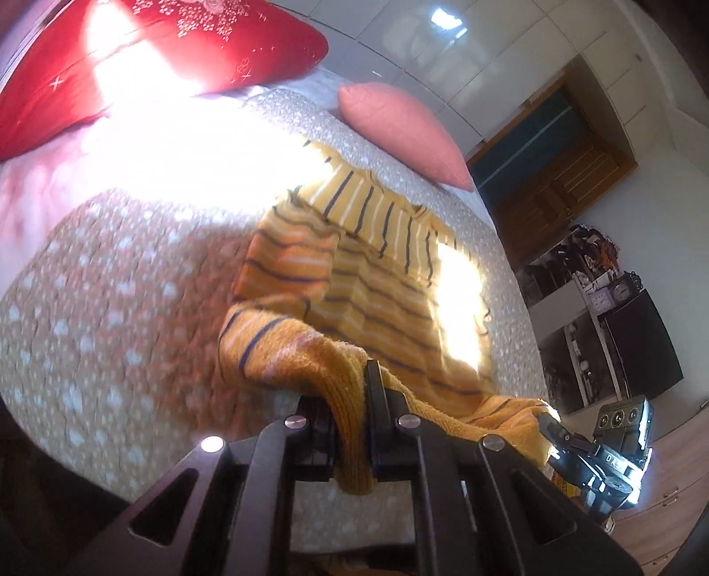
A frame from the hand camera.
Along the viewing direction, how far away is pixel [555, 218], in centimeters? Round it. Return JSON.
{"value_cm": 224}
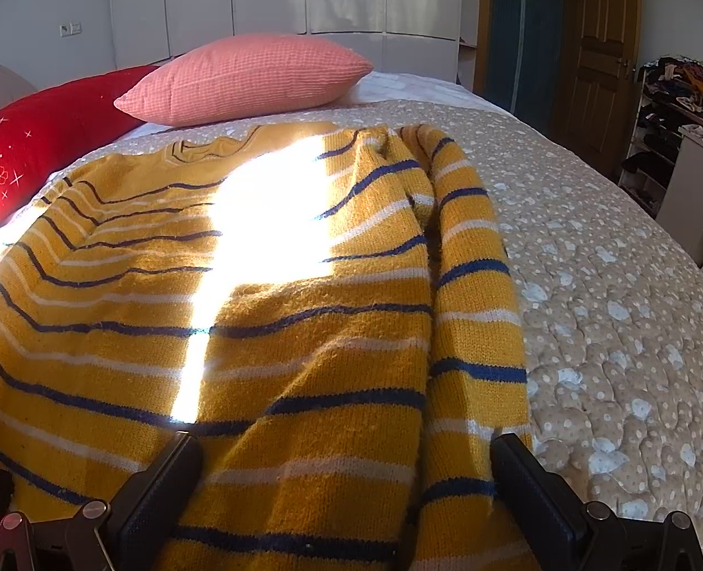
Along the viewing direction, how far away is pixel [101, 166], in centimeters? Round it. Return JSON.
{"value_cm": 31}
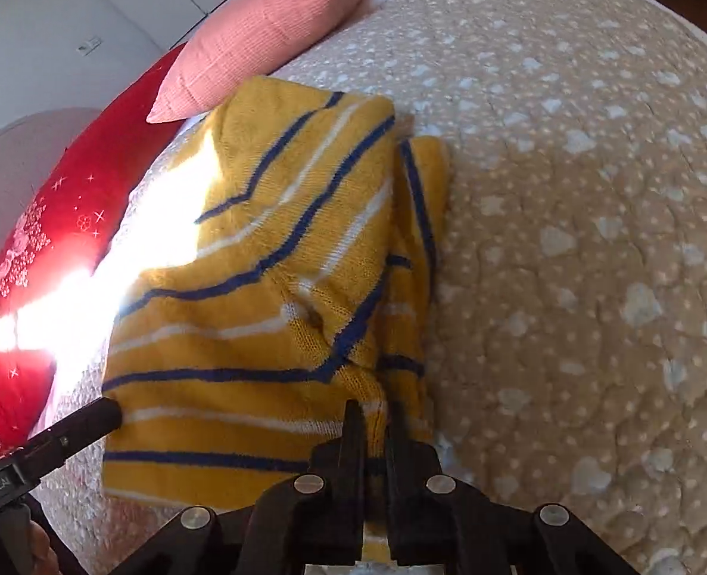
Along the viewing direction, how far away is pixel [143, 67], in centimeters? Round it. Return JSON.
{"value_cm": 185}
